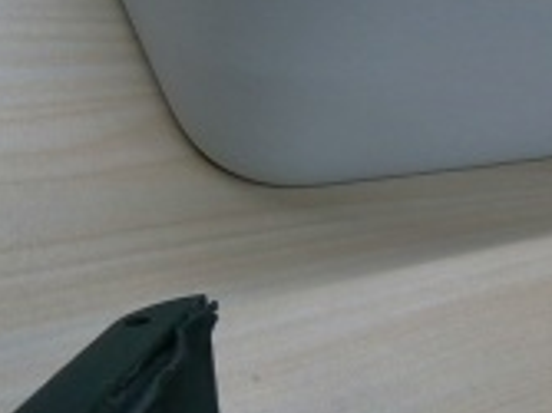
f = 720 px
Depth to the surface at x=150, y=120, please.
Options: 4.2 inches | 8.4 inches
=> 8.4 inches
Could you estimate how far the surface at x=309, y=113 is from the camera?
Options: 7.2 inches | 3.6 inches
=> 7.2 inches
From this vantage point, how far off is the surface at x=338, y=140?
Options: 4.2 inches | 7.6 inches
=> 7.6 inches
